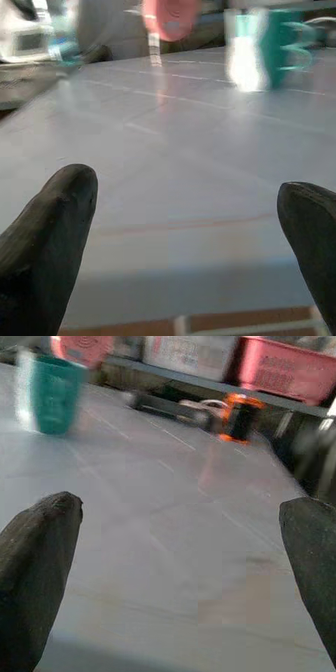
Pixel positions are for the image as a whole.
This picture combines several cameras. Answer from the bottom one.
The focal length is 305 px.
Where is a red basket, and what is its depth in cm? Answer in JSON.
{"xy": [294, 368], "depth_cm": 77.0}
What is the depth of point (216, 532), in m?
0.289
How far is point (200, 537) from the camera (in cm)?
27.5
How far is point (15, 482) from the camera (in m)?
0.284
